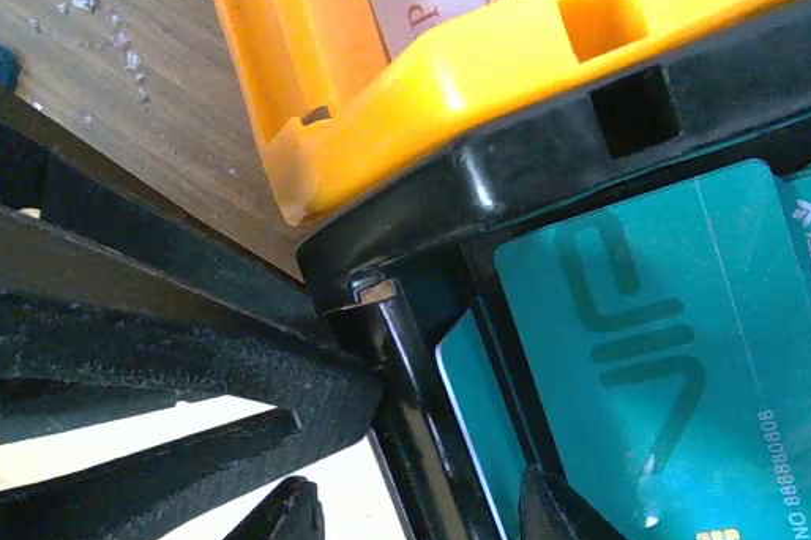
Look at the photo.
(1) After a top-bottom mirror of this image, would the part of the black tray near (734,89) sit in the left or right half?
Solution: right
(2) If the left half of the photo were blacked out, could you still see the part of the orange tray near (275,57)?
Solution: no
